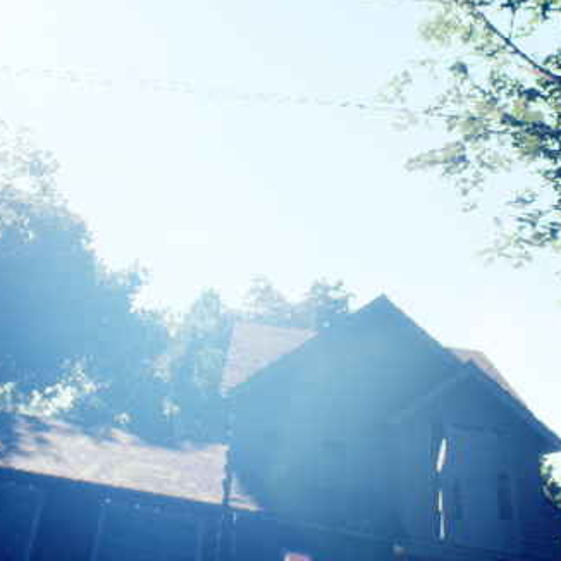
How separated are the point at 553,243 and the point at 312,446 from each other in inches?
484

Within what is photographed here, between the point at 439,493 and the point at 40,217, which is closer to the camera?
the point at 439,493

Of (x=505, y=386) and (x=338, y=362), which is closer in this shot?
(x=338, y=362)

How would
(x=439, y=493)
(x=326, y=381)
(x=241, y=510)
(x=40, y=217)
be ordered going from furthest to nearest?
1. (x=40, y=217)
2. (x=439, y=493)
3. (x=326, y=381)
4. (x=241, y=510)

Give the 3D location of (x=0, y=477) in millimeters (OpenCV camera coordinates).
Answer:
(-9775, 6811, 18735)

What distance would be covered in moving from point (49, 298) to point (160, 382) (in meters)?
33.9

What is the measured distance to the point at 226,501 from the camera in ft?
62.8

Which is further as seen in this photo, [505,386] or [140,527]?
[505,386]

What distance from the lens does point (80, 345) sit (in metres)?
49.2

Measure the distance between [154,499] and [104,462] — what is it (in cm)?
233

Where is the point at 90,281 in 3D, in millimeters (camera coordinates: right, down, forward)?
(-17193, 40, 47706)

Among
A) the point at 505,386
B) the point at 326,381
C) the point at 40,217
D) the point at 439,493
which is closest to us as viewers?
the point at 326,381

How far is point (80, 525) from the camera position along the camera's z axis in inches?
727

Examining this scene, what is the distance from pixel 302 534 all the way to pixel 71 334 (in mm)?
38871

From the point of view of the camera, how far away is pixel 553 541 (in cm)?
4927

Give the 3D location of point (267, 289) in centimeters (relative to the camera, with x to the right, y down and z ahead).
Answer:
(-190, 85, 6502)

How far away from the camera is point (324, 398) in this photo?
20.6 meters

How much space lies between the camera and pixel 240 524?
1896cm

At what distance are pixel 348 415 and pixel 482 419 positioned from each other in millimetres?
4203

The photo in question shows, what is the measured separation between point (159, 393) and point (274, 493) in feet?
209

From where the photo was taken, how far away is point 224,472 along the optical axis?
63.9ft

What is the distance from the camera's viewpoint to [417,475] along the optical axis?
61.9ft

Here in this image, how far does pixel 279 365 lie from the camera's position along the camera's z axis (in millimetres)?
20521
